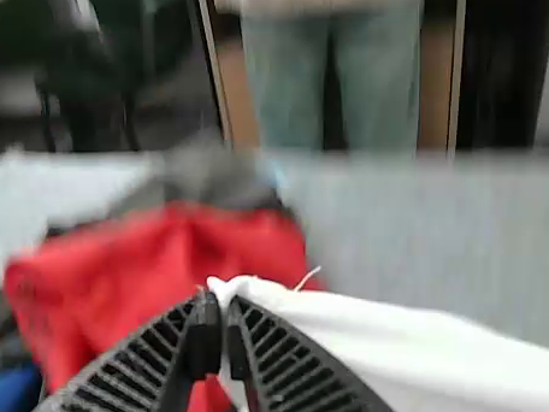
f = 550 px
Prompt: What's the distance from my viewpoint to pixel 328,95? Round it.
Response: 1.09 meters

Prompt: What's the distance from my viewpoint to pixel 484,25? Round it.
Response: 1.51 meters

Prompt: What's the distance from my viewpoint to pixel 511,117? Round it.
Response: 1.65 meters

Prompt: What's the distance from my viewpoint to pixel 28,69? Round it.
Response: 1.98 meters

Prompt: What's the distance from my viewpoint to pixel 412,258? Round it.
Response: 0.47 meters

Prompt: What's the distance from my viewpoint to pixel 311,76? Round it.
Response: 1.03 meters

